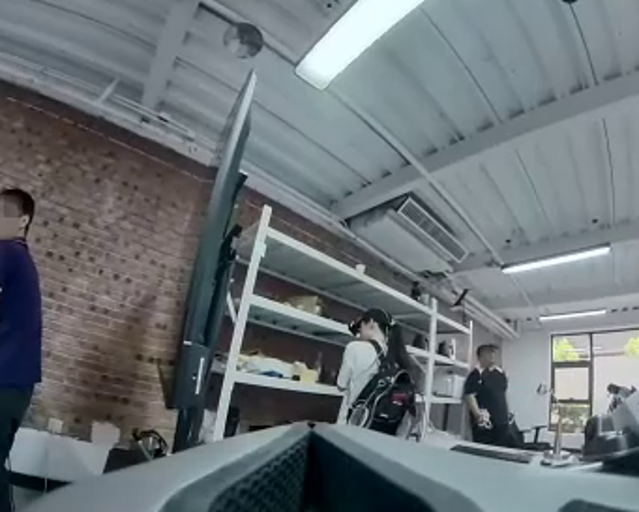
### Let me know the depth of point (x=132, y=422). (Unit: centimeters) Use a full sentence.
The estimated depth of point (x=132, y=422) from the camera is 139.1 cm.

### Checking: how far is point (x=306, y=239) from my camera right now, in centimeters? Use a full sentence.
The distance from the camera to point (x=306, y=239) is 263.9 cm.

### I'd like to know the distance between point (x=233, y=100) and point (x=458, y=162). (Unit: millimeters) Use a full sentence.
Point (x=233, y=100) and point (x=458, y=162) sit about 1747 mm from each other.

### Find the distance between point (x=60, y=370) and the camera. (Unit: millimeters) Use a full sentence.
The range from the camera to point (x=60, y=370) is 1213 mm.

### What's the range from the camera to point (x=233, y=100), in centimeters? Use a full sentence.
From where the picture was taken, point (x=233, y=100) is about 199.4 cm away.

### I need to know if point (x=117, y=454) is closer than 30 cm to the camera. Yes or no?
no

